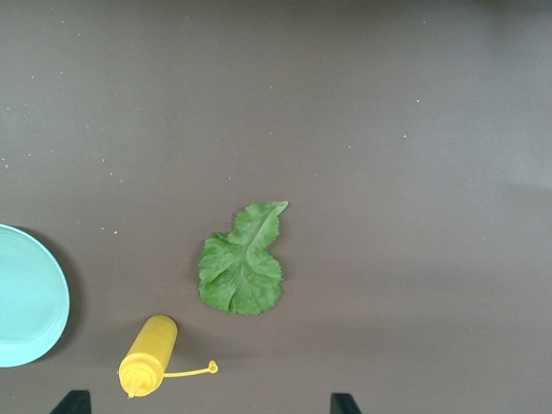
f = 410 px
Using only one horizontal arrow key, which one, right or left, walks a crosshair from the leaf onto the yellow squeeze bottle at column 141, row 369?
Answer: left
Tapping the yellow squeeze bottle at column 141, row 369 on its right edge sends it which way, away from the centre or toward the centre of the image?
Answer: away from the centre
